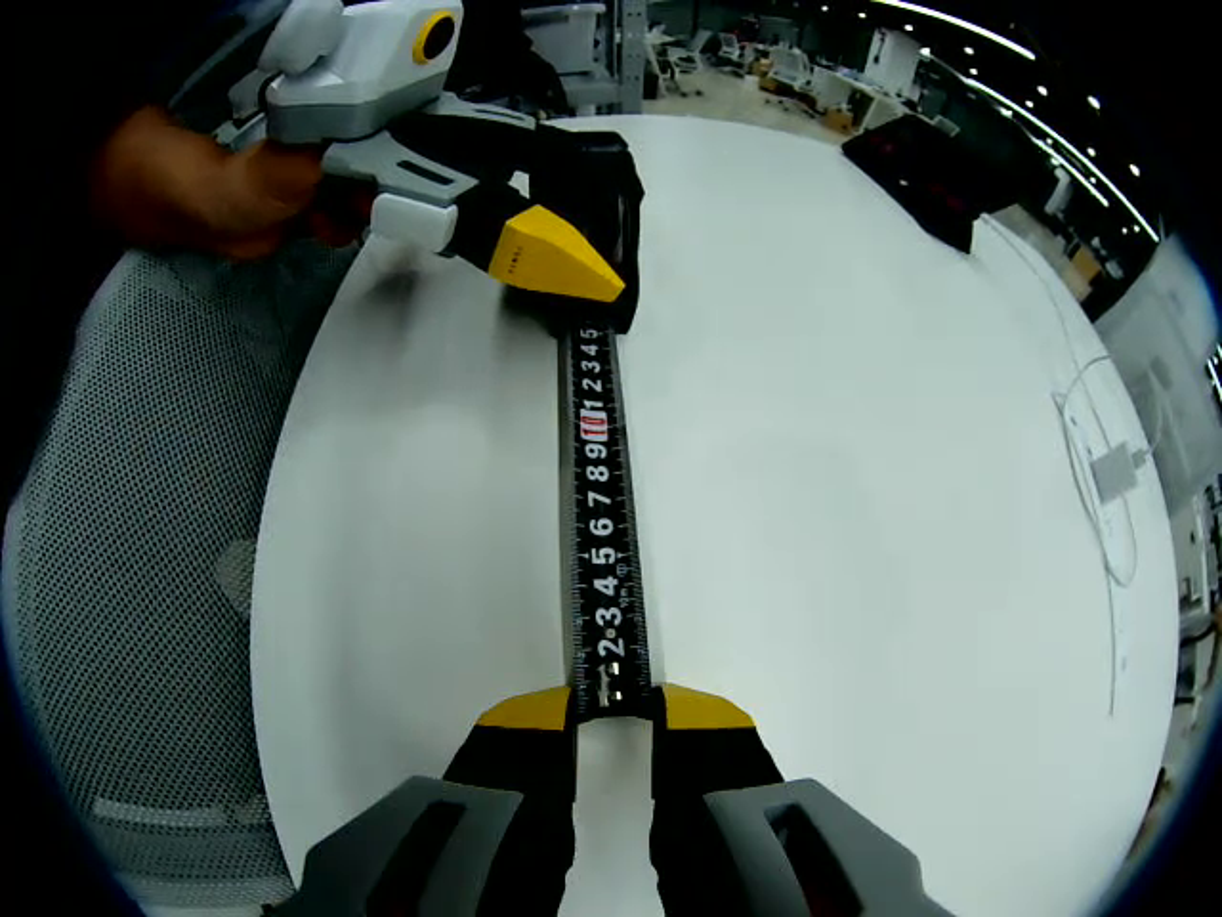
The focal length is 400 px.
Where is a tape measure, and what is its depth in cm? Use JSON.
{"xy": [608, 631], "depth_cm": 10.9}
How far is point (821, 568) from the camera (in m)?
0.138
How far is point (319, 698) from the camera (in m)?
0.116
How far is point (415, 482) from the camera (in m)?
0.151
